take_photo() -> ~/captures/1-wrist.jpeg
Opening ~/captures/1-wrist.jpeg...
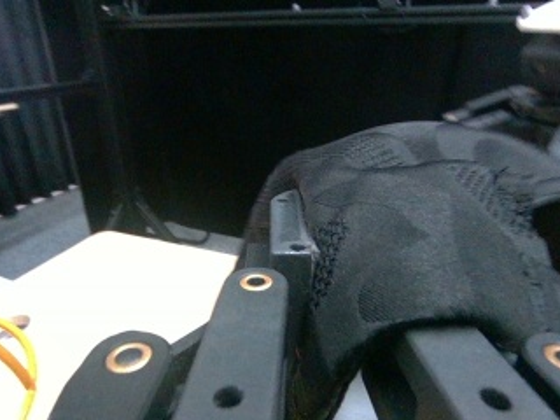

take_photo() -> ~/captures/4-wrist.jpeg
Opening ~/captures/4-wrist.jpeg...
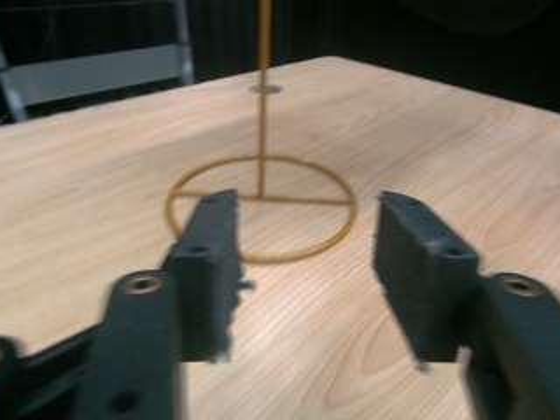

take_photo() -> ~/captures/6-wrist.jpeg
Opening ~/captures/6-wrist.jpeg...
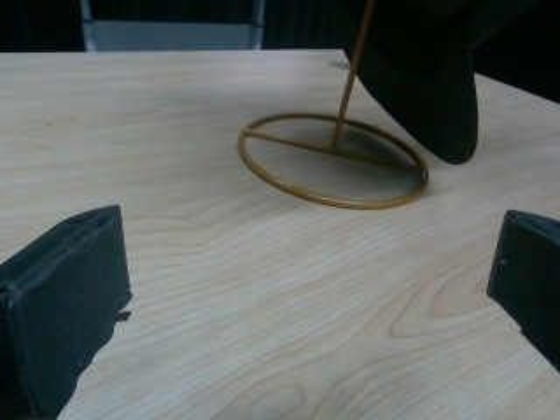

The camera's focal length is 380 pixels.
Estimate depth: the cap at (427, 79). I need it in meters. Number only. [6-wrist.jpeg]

0.233

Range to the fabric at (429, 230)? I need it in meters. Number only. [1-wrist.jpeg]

0.072

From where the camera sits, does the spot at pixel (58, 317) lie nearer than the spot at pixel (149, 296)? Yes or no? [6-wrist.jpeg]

yes

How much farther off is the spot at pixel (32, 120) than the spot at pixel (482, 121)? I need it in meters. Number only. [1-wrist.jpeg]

1.881

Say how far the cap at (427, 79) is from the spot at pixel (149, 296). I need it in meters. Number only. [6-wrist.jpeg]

0.201

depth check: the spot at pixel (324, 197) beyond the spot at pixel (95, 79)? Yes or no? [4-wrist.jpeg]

no

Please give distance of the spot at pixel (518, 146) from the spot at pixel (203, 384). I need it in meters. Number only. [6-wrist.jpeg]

0.405

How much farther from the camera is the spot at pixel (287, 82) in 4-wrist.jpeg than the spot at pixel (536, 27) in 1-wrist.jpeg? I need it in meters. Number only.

0.365

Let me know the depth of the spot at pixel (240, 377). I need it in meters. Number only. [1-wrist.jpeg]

0.052

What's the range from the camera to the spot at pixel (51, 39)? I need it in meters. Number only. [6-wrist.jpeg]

1.429

